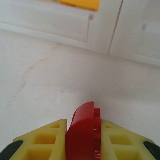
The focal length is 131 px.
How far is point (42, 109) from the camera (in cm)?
14.0
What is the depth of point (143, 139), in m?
0.07
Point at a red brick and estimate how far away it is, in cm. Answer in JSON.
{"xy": [84, 133], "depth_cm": 7.3}
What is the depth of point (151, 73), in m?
0.12
